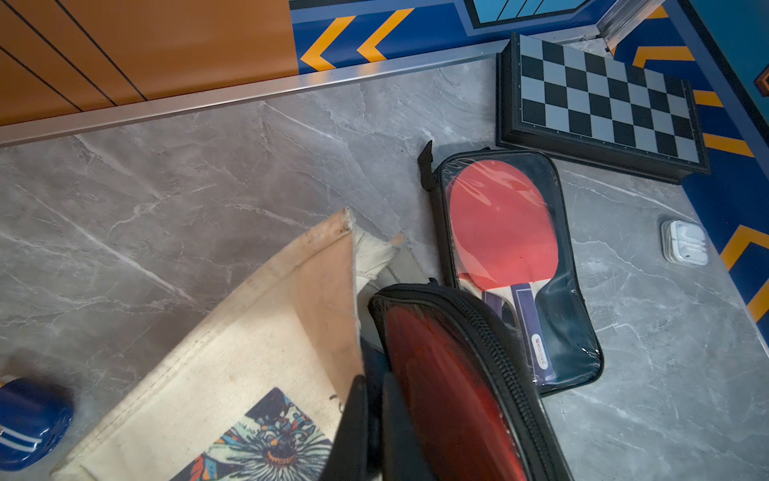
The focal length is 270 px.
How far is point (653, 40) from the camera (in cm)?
48.0
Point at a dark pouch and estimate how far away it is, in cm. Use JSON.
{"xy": [495, 191], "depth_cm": 34.5}
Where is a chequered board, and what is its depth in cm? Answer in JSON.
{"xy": [588, 95], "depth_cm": 39.6}
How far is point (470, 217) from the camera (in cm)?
33.6
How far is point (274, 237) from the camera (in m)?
0.318
